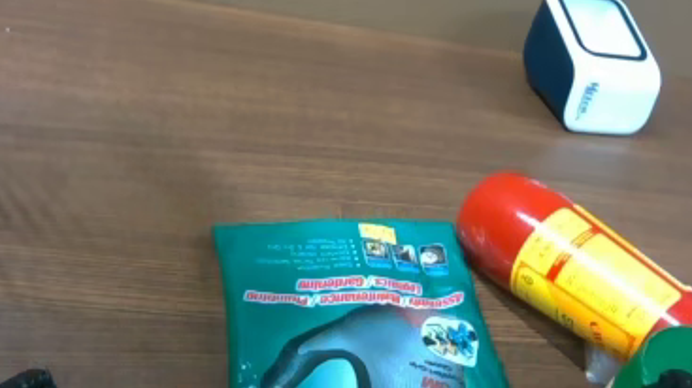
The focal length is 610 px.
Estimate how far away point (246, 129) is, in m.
0.434
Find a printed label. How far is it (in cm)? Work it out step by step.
Location: (587, 279)
Edges: (562, 323), (623, 242)
Apparent span = sqrt((623 - 562)^2 + (323 - 242)^2) = 101 px
Actual span ≈ 5.0 cm
Depth = focal length * actual span / apparent span = 610 * 5.0 / 101 = 30.2 cm
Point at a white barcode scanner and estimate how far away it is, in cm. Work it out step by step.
Location: (591, 63)
Edges: (524, 52), (659, 69)
Apparent span = sqrt((659 - 524)^2 + (69 - 52)^2) = 136 px
Actual span ≈ 11.9 cm
Depth = focal length * actual span / apparent span = 610 * 11.9 / 136 = 53.4 cm
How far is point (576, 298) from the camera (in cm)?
29.8
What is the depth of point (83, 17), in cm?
51.3
